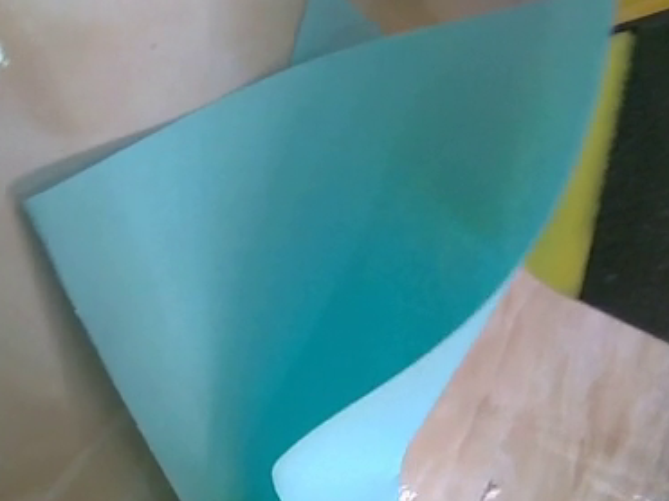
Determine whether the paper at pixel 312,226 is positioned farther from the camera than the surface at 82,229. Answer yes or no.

yes

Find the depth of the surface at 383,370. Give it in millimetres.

104mm

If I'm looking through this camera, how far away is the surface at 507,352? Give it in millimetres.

183mm

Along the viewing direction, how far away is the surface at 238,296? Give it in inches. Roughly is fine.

4in

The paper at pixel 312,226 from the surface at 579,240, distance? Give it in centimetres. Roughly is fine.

3cm

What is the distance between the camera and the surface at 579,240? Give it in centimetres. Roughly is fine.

9cm

